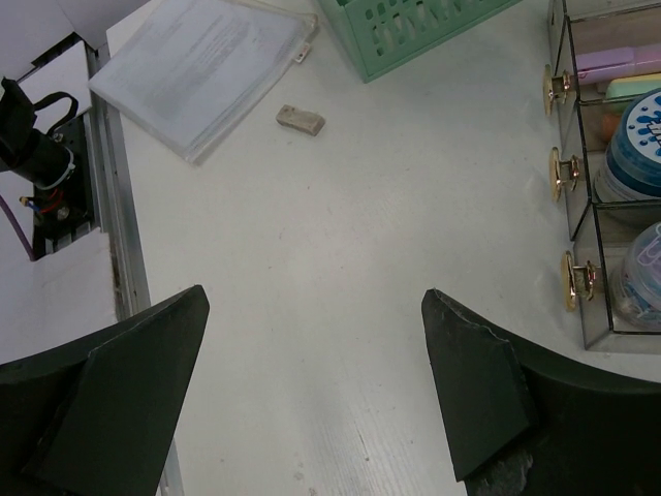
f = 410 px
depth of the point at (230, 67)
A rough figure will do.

52 cm.

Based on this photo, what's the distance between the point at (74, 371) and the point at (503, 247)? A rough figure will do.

31 cm.

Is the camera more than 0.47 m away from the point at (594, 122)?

No.

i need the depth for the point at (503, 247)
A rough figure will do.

32 cm.

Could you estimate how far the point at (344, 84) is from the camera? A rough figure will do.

45 cm.

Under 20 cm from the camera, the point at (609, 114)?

No.

